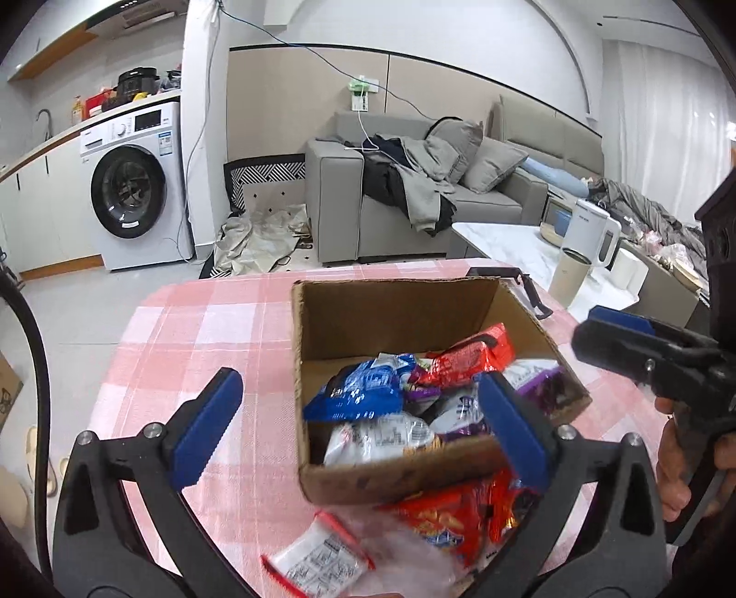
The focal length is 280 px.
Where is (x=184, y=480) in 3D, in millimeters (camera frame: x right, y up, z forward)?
(-51, -54, 54)

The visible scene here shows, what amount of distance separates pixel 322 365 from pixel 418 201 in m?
1.20

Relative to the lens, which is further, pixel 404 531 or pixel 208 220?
pixel 208 220

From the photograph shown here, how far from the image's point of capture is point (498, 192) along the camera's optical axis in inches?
76.43

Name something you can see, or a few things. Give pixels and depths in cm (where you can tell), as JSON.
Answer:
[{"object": "red packet", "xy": [446, 520]}, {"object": "open cardboard box", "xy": [396, 304], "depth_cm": 29.8}, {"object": "white kettle", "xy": [594, 235], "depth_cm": 81.5}]

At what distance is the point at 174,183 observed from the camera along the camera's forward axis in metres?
1.37

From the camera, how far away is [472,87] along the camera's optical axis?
6.501 ft

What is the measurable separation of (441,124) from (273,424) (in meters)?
2.23

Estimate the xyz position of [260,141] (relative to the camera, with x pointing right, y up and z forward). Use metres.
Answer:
(-0.840, 1.221, 1.972)

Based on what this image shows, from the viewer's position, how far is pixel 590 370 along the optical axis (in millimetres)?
345

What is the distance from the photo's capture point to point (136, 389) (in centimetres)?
26.5

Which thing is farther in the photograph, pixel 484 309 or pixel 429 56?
pixel 429 56

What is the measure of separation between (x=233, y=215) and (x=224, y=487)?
2.34 m

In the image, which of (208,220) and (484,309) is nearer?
(484,309)

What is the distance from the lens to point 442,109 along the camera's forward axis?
2081 millimetres

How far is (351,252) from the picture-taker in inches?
58.86

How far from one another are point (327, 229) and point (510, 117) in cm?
220.9

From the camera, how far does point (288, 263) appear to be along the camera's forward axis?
1630mm
